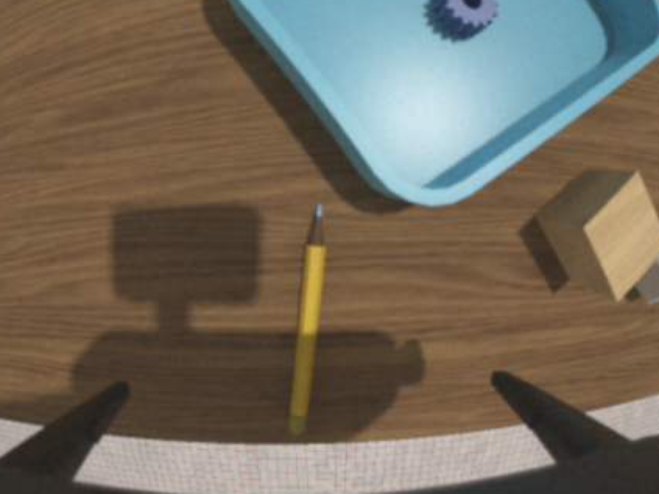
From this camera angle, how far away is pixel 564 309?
16.2 cm

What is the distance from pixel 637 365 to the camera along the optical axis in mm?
170

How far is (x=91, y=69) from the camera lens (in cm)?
13.7

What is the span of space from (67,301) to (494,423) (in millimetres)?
206

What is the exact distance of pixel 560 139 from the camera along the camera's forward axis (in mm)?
150

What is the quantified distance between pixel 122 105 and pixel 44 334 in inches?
4.42

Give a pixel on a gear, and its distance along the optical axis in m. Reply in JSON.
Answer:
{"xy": [461, 16], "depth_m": 0.124}

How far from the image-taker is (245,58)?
0.462 ft

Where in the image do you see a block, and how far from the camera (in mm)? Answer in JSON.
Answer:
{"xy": [605, 231], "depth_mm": 121}

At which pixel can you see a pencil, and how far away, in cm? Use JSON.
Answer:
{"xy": [307, 324], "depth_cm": 15.1}

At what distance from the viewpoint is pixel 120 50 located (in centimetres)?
13.7

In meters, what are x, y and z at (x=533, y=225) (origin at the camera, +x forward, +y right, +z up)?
(0.155, 0.085, 0.010)

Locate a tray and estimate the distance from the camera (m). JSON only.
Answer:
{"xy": [405, 56], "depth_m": 0.140}

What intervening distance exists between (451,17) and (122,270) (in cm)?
16.1

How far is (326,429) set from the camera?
16.7cm

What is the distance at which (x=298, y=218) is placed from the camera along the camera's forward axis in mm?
151

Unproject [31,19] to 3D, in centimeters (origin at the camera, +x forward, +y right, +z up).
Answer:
(13.1, -13.2, 11.0)

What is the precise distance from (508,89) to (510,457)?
1233 mm
